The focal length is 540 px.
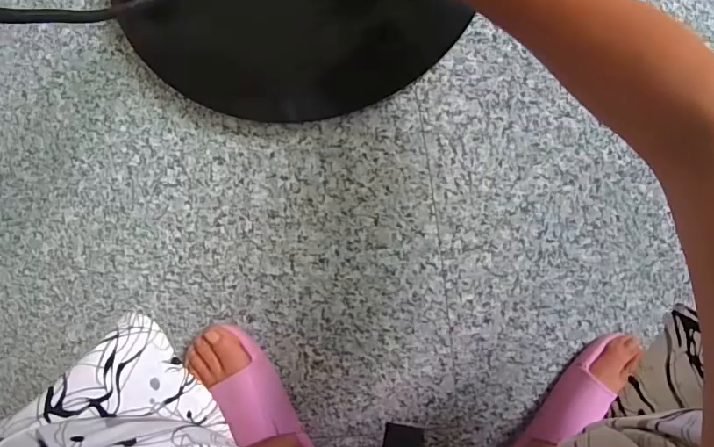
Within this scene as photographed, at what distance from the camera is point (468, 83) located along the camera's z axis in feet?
1.50

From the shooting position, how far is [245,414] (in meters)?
0.48

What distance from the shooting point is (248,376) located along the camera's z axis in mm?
497

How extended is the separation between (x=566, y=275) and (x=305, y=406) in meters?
0.29

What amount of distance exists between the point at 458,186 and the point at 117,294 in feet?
1.21

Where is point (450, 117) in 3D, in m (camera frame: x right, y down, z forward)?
(0.083, -0.092, 0.465)

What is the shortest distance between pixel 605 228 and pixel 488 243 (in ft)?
0.38

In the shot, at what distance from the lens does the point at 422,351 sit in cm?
51.1

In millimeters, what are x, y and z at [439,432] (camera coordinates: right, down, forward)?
(89, 215, 529)

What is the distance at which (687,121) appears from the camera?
8.27 inches

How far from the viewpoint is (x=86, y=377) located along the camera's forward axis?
0.838 ft

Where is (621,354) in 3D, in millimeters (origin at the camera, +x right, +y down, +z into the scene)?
(253, 123, 458)

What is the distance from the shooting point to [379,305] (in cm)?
50.6

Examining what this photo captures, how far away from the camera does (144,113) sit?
49.7cm

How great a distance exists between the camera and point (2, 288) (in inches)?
22.14

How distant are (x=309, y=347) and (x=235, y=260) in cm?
11.3
